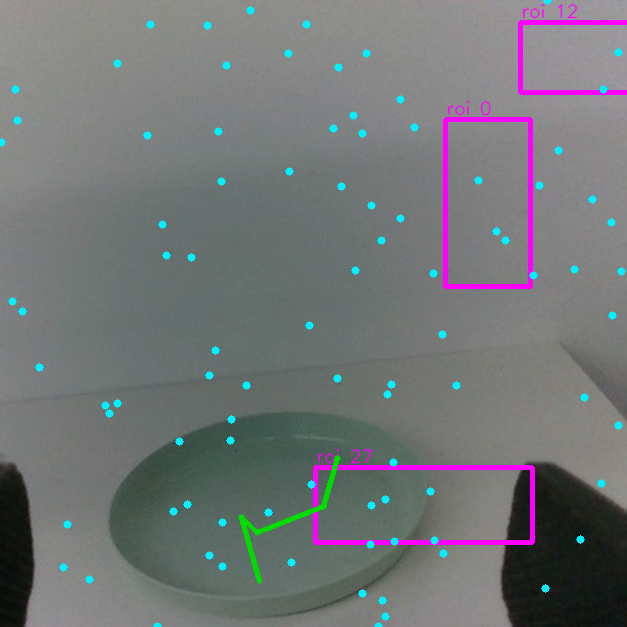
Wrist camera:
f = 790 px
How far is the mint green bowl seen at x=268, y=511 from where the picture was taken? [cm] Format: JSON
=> {"result_cm": 47.2}
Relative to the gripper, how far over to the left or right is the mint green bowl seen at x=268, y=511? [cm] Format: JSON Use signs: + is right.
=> {"right_cm": 2.0}
